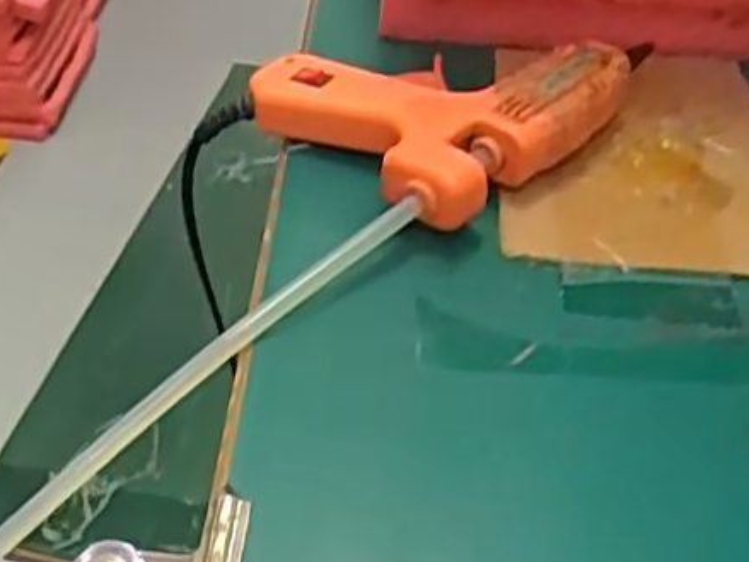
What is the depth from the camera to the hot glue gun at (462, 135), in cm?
40.8
